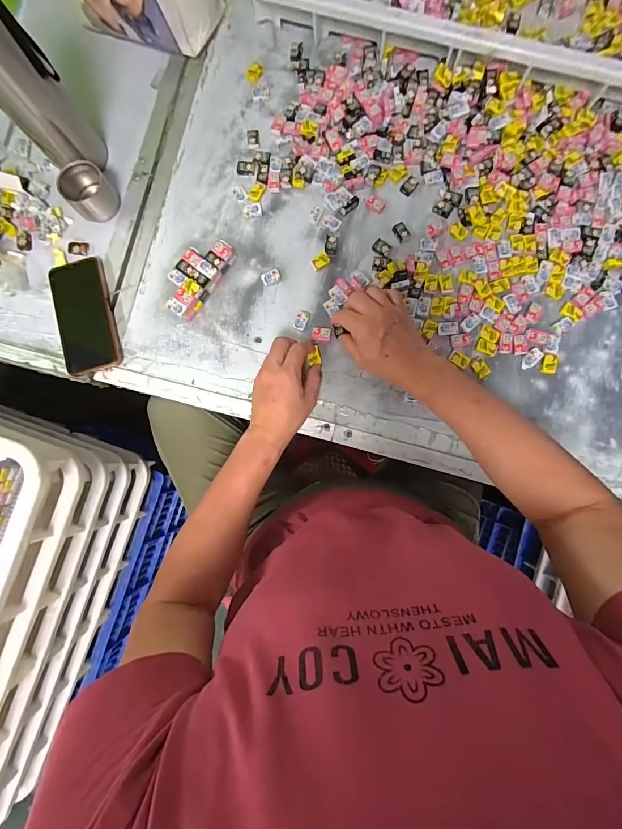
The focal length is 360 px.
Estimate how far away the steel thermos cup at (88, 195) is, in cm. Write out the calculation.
Edge pixels: (65, 166), (113, 217)
Physical size ≈ 10.1 cm
Apparent size = √((113 − 65)² + (217 − 166)²) = 70 px
Distance = focal length × physical size ÷ apparent size = 360 × 10.1 ÷ 70 = 51.9 cm
